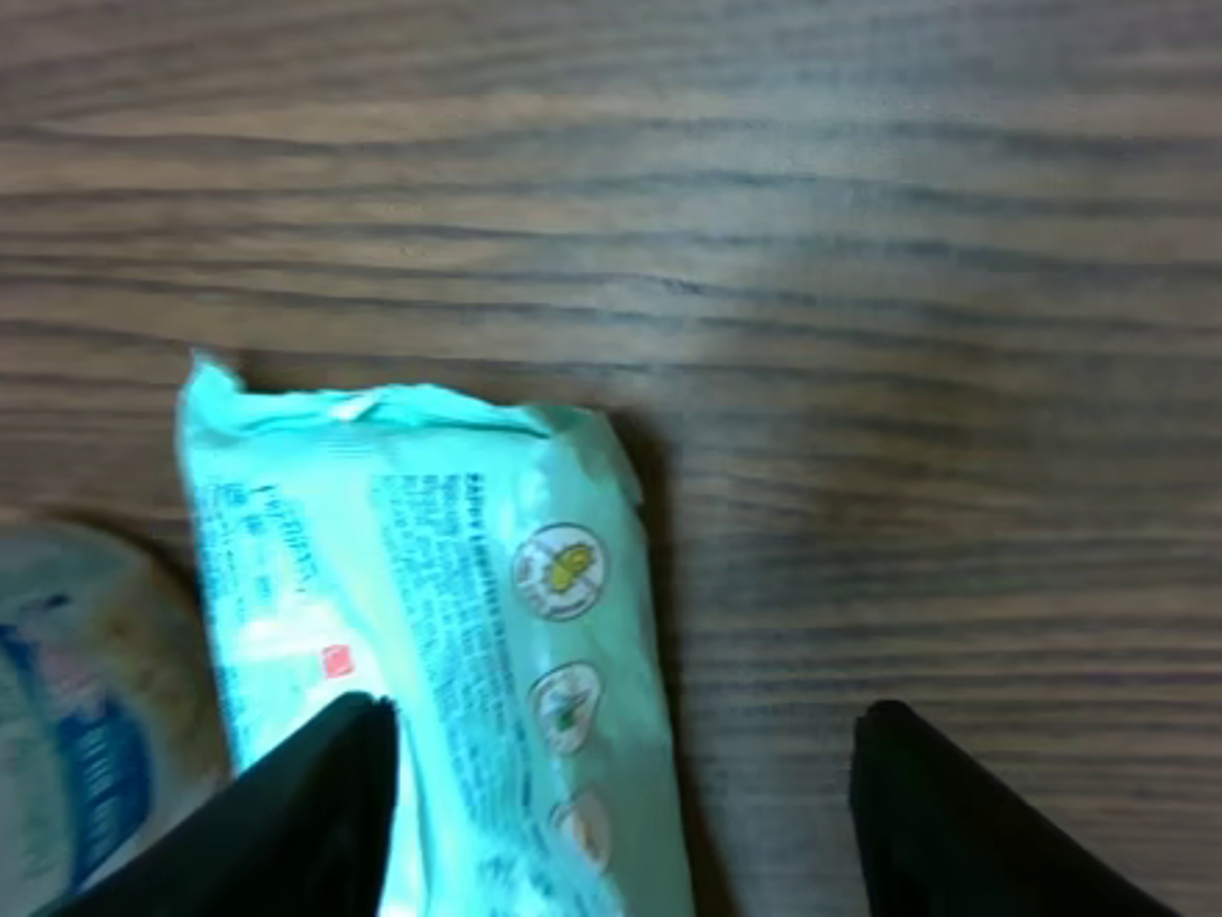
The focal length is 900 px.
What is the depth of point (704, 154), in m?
0.141
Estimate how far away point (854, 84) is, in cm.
13.7
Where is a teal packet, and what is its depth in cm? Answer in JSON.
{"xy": [420, 529], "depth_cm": 12.2}
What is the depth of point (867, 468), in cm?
14.2
